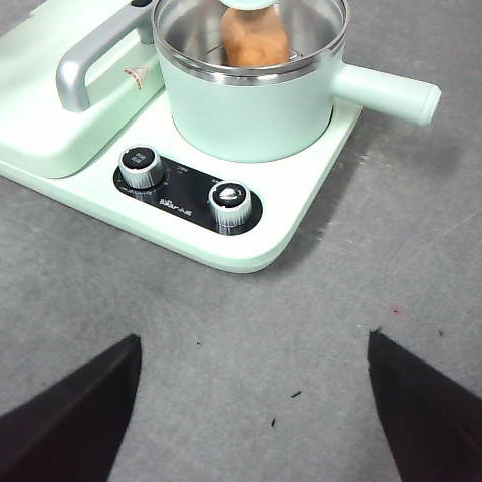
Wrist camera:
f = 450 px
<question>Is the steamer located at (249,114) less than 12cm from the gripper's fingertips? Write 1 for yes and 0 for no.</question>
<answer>0</answer>
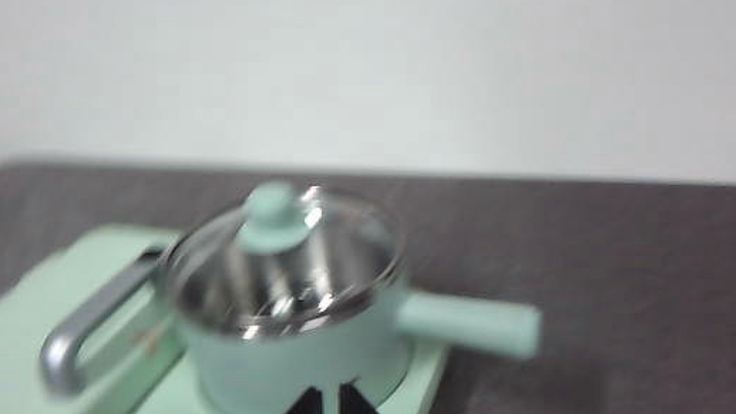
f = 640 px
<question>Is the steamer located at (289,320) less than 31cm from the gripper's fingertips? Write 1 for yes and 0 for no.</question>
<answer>1</answer>
